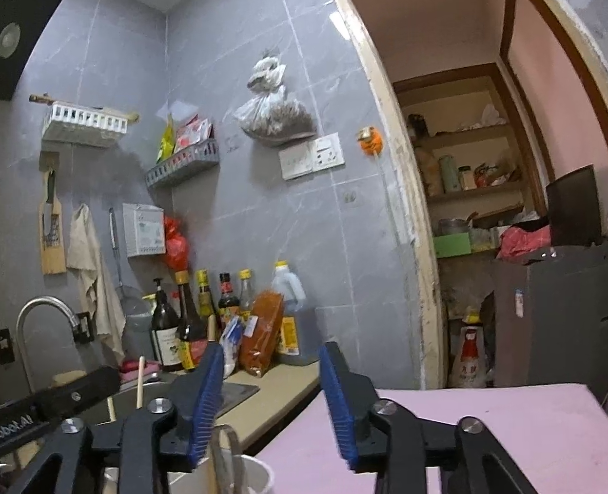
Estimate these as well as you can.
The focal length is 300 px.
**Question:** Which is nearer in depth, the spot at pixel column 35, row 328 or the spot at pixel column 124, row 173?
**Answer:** spot at pixel column 35, row 328

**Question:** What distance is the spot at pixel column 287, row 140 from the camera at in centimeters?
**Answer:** 75.0

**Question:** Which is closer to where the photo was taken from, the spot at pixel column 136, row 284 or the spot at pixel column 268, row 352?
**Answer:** spot at pixel column 268, row 352

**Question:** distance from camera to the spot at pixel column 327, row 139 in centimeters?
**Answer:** 73.3

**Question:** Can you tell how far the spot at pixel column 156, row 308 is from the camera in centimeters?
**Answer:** 74.9

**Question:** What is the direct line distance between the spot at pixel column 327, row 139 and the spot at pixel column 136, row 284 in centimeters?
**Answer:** 69.1

